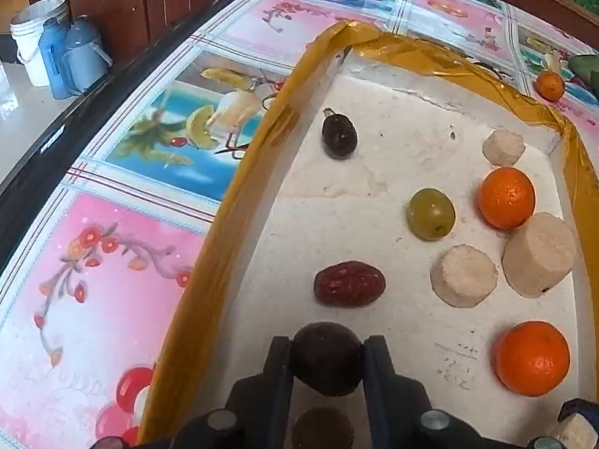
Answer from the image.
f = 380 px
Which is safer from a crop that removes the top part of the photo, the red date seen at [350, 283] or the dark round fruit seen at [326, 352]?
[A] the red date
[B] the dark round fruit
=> [B]
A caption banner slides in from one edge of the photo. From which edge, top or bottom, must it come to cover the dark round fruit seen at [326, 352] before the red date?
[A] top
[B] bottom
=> [B]
